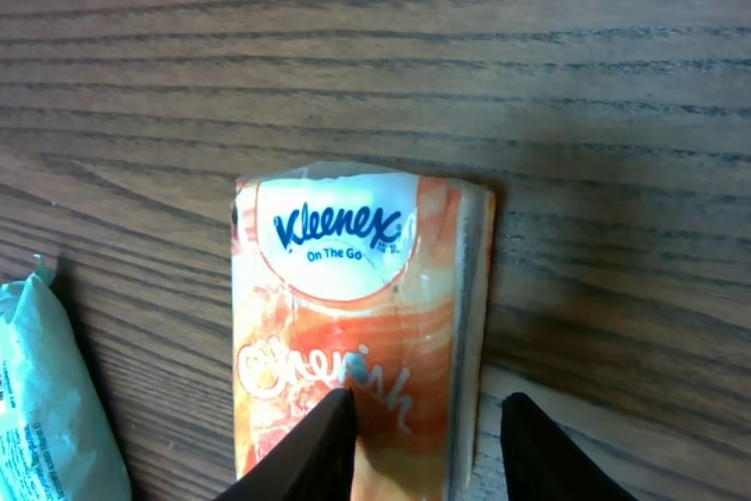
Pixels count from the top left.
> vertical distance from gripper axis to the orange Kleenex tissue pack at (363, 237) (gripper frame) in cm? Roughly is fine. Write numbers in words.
Up: four centimetres
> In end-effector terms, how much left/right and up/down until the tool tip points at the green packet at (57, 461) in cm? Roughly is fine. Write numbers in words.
Left: eleven centimetres and down: four centimetres
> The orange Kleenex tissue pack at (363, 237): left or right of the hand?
Left
